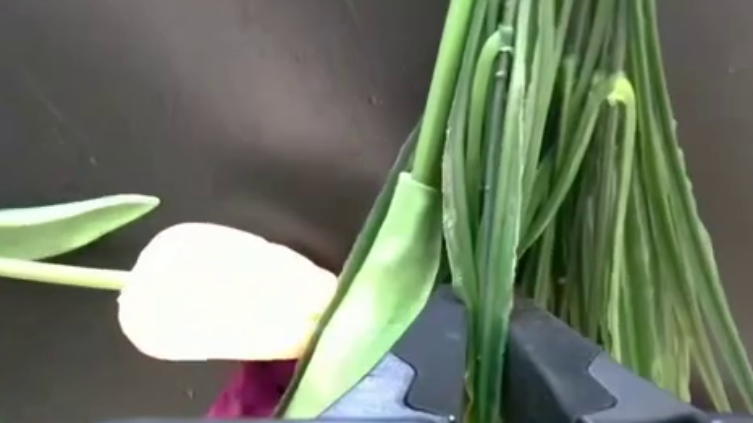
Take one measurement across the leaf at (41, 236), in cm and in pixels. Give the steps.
Actual size ≈ 1.3 cm
Edges: (39, 208), (43, 258)
Size in the image = √((43 − 39)² + (258 − 208)²) = 50 px
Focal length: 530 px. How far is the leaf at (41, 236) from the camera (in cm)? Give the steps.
Depth = focal length × actual size ÷ size in the image = 530 × 1.3 ÷ 50 = 13.8 cm
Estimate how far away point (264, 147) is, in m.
0.13
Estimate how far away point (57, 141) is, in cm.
13.3
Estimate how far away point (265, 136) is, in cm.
13.1
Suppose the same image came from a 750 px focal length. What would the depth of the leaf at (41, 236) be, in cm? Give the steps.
Depth = focal length × actual size ÷ size in the image = 750 × 1.3 ÷ 50 = 19.5 cm
